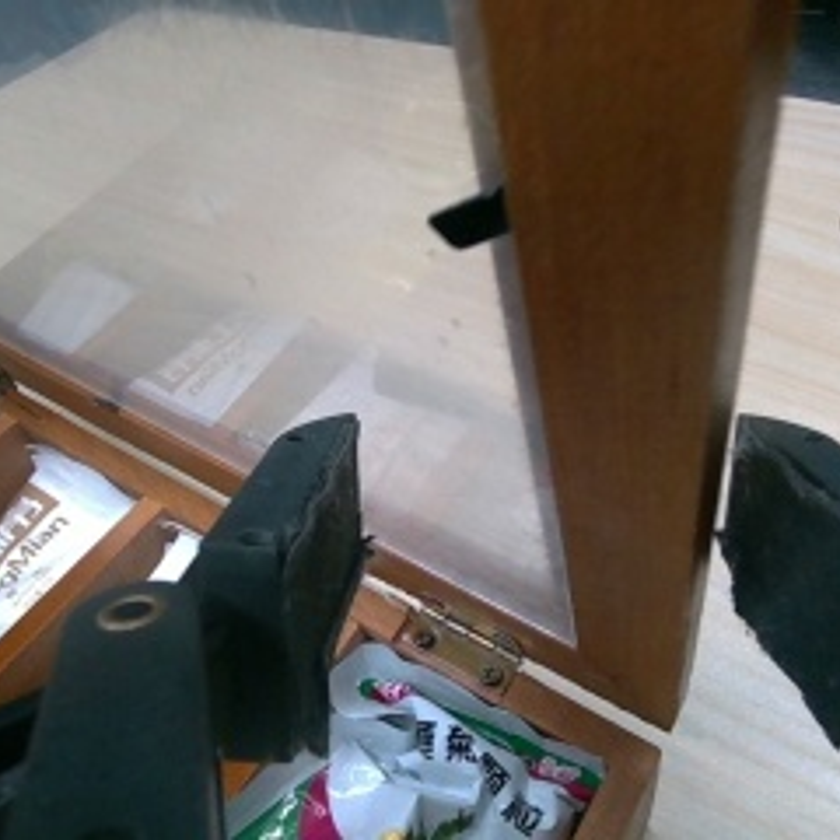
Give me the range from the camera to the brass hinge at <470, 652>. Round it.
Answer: That's 6 in.
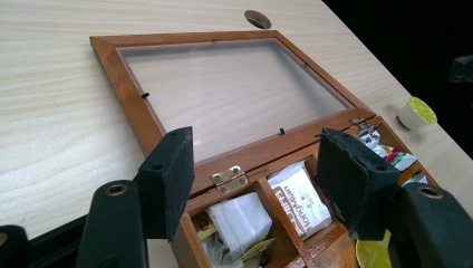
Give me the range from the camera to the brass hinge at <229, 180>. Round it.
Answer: That's 7 in.
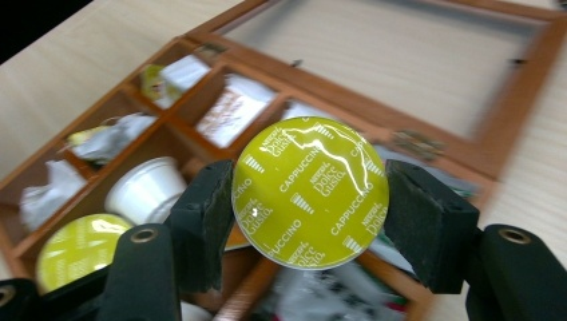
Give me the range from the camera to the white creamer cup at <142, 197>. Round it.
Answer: That's 7 in.
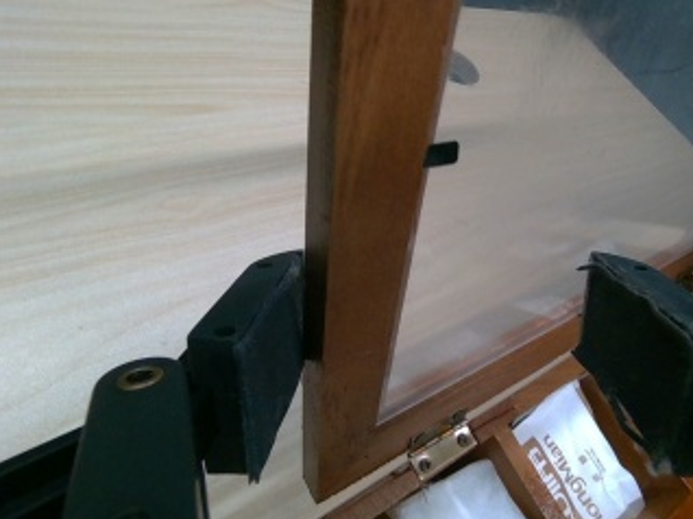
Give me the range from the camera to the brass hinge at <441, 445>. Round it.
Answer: That's 6 in.
